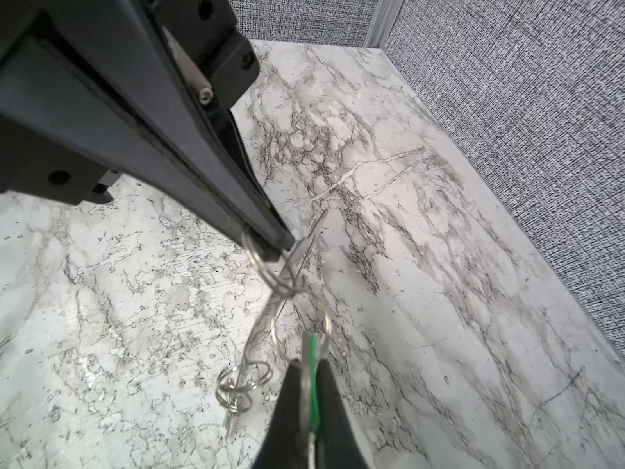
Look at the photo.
Query: distance from camera to pixel (618, 246), in millimeters? Roughly is fine.
Result: 384 mm
Query: camera to pixel (79, 414) distance pls
Give it in millimeters. Roughly is fine.
Result: 214 mm
Query: which is deeper pixel (383, 229) or pixel (211, 249)
Result: pixel (383, 229)
Query: Which one's nearer, pixel (383, 191) or pixel (241, 444)?
Result: pixel (241, 444)
Query: Straight-line distance, pixel (79, 414) to pixel (383, 229), in millimeters? Roughly is fine.
Result: 362 mm
Query: Find the distance between pixel (590, 385) and the camera. Give it in millimeters. Roughly is fine.
Result: 339 mm
